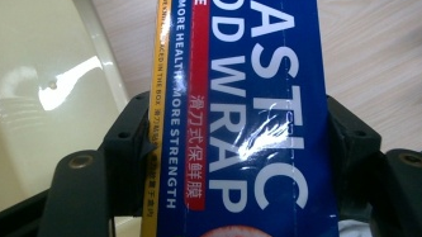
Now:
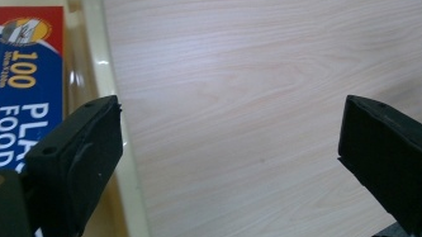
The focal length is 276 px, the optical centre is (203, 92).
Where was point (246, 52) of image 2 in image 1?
hidden
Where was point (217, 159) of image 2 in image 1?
hidden
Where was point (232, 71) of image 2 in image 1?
hidden
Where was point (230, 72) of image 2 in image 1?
hidden
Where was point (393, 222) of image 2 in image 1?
hidden
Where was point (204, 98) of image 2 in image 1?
hidden
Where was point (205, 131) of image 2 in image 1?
hidden
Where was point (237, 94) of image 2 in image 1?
hidden
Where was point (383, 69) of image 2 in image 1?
[397, 5]
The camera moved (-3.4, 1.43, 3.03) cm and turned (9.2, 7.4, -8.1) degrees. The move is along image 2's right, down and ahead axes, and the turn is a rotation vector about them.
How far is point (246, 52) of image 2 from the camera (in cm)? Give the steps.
Same point in image 1: hidden, so can't triangulate
Depth by eye ≈ 34.6 cm
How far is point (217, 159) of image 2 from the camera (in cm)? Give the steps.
Same point in image 1: hidden, so can't triangulate
Depth by eye ≈ 31.7 cm
